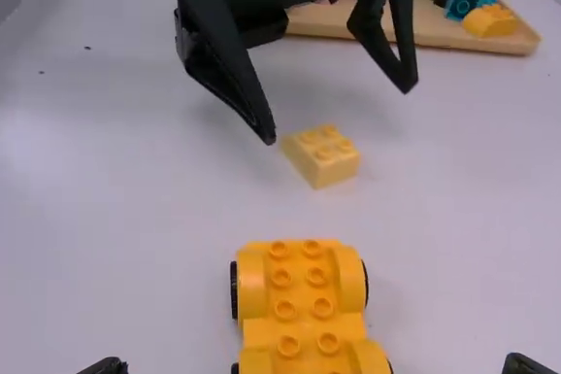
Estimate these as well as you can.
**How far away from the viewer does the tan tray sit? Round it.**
Roughly 38 cm.

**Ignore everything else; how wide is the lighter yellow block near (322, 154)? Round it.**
Roughly 4 cm.

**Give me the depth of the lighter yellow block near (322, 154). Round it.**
Roughly 23 cm.

